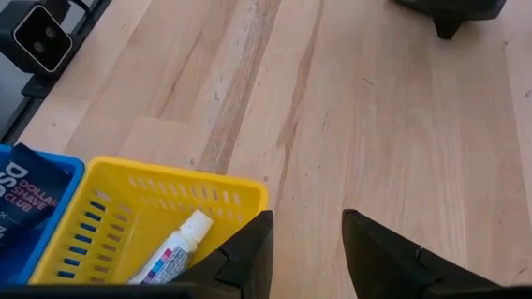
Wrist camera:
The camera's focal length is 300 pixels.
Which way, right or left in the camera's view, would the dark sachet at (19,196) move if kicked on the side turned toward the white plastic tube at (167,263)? Left
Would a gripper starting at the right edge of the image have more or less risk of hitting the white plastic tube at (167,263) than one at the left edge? Less
